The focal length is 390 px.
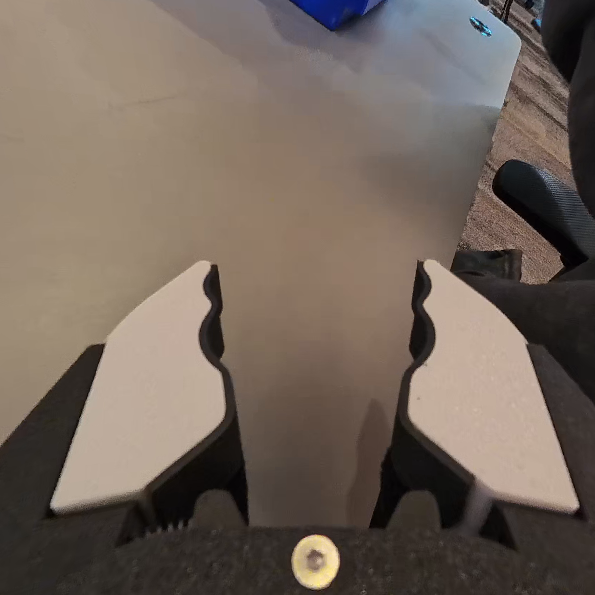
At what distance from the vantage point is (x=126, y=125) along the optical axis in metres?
0.211

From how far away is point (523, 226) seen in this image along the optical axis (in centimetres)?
162.2

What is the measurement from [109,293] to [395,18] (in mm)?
415

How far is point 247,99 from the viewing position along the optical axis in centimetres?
25.5

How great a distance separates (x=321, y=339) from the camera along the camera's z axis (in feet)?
0.634

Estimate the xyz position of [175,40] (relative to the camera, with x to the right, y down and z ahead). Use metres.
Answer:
(-0.078, -0.168, 0.256)

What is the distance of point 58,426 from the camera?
0.074m

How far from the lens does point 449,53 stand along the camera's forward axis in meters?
0.411

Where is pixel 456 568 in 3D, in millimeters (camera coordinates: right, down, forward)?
(20, 34, 48)

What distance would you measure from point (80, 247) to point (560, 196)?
445 millimetres

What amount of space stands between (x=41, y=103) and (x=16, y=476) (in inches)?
7.81

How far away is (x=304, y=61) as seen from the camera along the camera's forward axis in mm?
300

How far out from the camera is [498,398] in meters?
0.074

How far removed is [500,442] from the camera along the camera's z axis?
0.066 meters

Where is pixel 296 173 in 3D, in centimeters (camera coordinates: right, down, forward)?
(0.1, -7.7, 24.1)
